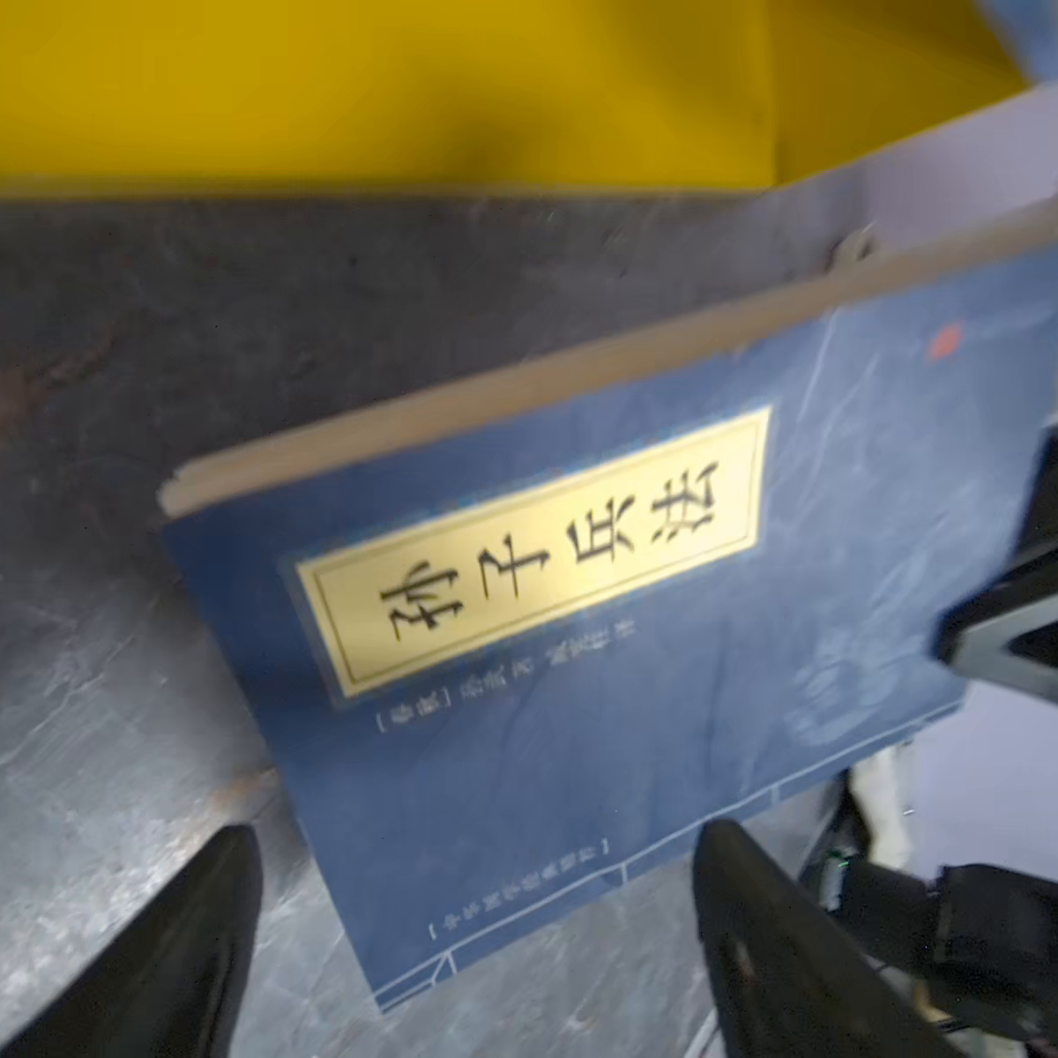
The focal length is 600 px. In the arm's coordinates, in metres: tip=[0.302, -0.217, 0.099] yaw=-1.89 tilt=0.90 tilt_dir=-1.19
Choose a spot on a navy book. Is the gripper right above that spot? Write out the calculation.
Navy book: pixel (572, 622)
Going straight down, the gripper lands at: (352, 807)
Gap right in the image ~ 0.030 m
Gap up in the image ~ 0.033 m
Image right, in the arm's axes = (cos(yaw), sin(yaw)) = (cos(-1.89), sin(-1.89)) = (-0.314, -0.949)
Image up, in the arm's axes = (-sin(yaw), cos(yaw)) = (0.949, -0.314)
Move = gap right * image right + gap up * image up = 0.030 * (-0.314, -0.949) + 0.033 * (0.949, -0.314) = (0.022, -0.039) m
Target = tip + move = (0.302, -0.217) + (0.022, -0.039) = (0.324, -0.256) m
Length of the move = sqrt(0.022**2 + (-0.039)**2) = 0.045 m
Lined up (within 0.02 m)? 0.045 >= 0.02, so no
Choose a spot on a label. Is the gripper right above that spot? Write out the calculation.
Label: pixel (425, 592)
Going straight down, the gripper lands at: (352, 807)
Gap right in the image ~ -0.001 m
Gap up in the image ~ 0.040 m
Image right, in the arm's axes = (cos(yaw), sin(yaw)) = (cos(-1.89), sin(-1.89)) = (-0.314, -0.949)
Image up, in the arm's axes = (-sin(yaw), cos(yaw)) = (0.949, -0.314)
Move = gap right * image right + gap up * image up = -0.001 * (-0.314, -0.949) + 0.040 * (0.949, -0.314) = (0.038, -0.012) m
Target = tip + move = (0.302, -0.217) + (0.038, -0.012) = (0.340, -0.229) m
Length of the move = sqrt(0.038**2 + (-0.012)**2) = 0.040 m
Lined up (within 0.02 m)? 0.040 >= 0.02, so no
